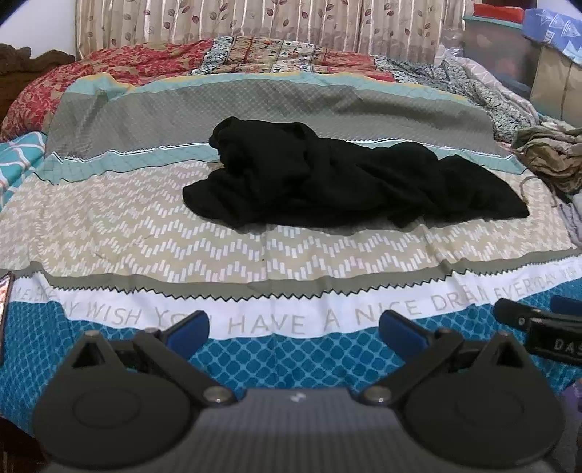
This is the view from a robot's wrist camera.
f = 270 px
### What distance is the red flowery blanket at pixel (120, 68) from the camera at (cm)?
approx. 64.5cm

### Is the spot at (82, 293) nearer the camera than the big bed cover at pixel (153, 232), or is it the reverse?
the spot at (82, 293)

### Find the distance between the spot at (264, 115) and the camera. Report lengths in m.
approx. 0.589m

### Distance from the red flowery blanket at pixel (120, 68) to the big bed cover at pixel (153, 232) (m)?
approx. 0.849m

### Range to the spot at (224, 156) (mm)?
approx. 298mm

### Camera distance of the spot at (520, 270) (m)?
approx. 0.252m

